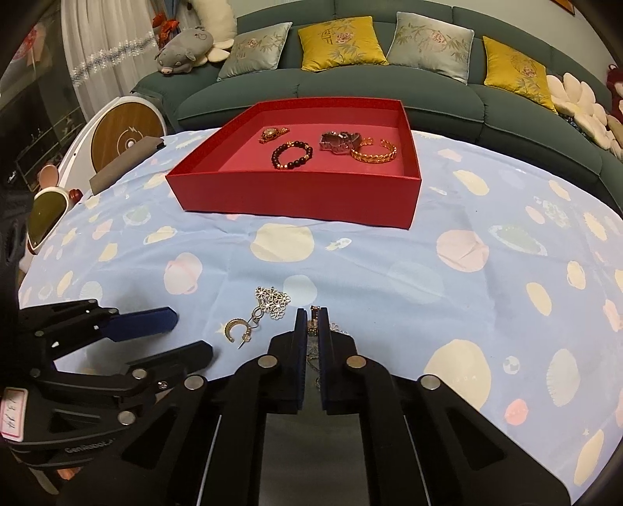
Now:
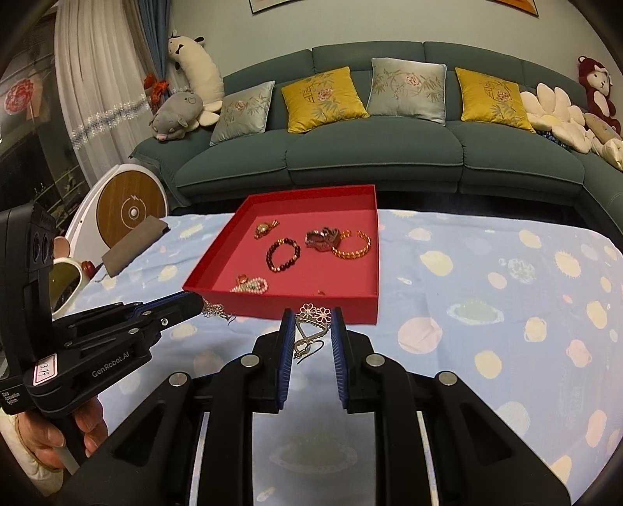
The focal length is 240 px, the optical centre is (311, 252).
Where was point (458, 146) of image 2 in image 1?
[480, 104]
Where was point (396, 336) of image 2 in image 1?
[434, 245]
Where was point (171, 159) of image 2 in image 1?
[175, 92]
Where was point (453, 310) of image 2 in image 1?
[495, 230]
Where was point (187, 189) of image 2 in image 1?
[188, 121]
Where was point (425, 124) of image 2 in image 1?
[446, 79]
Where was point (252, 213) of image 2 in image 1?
[259, 118]
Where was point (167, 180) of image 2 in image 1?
[169, 113]
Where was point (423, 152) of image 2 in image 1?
[443, 102]
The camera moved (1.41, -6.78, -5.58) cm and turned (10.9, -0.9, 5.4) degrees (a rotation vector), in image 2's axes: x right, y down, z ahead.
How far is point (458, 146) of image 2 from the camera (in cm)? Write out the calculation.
Match in image 1: (480, 104)
Lens distortion: too large to triangulate
Depth by eye ≈ 70.1 cm
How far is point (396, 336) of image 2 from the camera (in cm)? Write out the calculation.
Match in image 1: (434, 245)
Lens distortion: too large to triangulate
Depth by eye ≈ 22.6 cm
